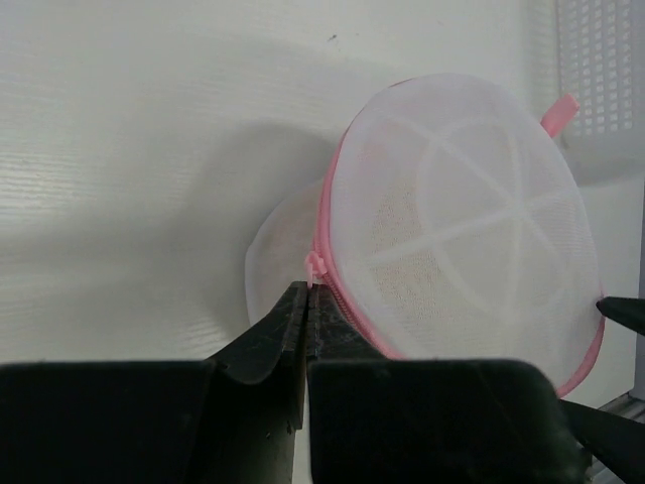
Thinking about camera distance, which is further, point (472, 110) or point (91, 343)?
point (91, 343)

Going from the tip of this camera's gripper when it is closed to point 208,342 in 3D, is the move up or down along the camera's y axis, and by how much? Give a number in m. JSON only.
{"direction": "down", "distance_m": 0.044}

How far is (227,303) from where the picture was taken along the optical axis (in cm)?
25.7

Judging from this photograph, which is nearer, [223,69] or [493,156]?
[493,156]

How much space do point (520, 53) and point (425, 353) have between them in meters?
0.39

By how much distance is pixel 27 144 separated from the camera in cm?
19.6

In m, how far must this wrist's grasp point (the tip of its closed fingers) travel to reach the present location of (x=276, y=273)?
0.12

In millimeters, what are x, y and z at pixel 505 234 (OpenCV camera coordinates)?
(83, -6, 180)

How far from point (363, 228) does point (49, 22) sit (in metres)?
0.19

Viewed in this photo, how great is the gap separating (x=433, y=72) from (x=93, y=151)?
27.7cm

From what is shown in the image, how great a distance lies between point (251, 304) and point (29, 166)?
0.471 ft

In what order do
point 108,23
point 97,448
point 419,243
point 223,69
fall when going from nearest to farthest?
point 97,448
point 419,243
point 108,23
point 223,69

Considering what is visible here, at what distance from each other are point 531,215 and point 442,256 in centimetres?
6.0

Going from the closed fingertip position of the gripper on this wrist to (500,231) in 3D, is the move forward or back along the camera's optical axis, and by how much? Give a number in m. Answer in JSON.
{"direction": "forward", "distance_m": 0.029}

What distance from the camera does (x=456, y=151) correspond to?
6.90 inches

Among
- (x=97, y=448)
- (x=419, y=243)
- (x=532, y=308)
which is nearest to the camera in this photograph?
(x=97, y=448)

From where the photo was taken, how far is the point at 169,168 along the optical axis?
0.763ft

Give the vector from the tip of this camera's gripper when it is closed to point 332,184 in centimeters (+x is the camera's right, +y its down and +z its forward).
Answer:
(0.8, -4.0, 0.1)

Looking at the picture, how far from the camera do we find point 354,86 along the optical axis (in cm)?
29.9

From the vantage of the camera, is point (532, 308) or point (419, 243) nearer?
point (419, 243)

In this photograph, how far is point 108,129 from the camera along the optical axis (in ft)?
0.70

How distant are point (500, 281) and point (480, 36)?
302mm

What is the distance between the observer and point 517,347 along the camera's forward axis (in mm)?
174

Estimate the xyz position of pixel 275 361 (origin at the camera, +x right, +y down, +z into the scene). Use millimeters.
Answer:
(-10, 22, 77)

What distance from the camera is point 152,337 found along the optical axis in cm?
23.3

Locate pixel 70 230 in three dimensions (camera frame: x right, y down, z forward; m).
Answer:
(-0.136, -0.009, 0.208)

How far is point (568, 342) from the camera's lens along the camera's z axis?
0.18 m
